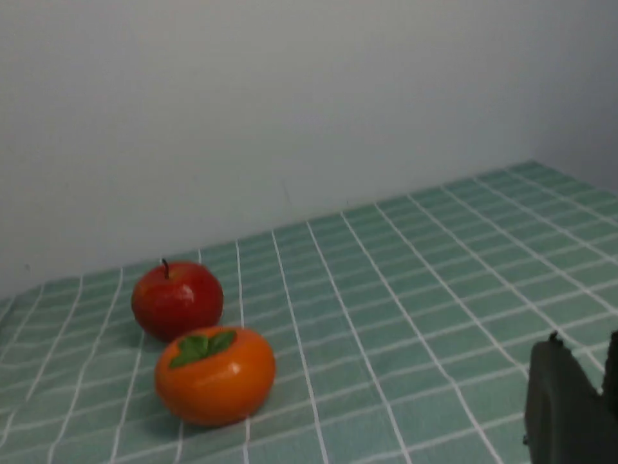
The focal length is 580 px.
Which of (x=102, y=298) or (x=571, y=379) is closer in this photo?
(x=571, y=379)

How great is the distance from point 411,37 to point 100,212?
0.443 metres

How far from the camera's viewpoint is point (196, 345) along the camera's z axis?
0.430 meters

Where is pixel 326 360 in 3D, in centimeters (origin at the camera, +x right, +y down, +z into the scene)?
(1.4, 10.3, 46.6)

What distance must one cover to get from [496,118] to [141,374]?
53.9cm

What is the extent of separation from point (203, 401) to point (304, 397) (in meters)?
0.074

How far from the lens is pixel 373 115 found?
75.2 cm

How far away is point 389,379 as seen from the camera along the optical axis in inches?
16.55

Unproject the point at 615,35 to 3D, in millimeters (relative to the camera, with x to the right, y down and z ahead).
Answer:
(396, -255, 735)

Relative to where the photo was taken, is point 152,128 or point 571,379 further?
point 152,128

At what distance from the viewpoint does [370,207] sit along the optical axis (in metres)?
0.775

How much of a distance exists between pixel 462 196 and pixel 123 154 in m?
0.419

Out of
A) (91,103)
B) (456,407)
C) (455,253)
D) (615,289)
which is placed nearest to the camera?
(456,407)

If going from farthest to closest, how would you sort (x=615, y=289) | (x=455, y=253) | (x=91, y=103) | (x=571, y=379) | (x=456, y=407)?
1. (x=91, y=103)
2. (x=455, y=253)
3. (x=615, y=289)
4. (x=456, y=407)
5. (x=571, y=379)

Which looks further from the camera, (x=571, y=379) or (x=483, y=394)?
(x=483, y=394)

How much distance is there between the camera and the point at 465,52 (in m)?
0.729

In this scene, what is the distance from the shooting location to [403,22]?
70.8 centimetres

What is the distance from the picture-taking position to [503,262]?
53.7cm

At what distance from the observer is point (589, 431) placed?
81 mm

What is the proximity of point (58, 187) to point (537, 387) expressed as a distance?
0.732 meters

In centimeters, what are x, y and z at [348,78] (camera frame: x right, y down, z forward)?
(4.9, -19.0, 72.9)

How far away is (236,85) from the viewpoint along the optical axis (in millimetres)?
716

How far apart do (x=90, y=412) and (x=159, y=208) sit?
33.1 centimetres
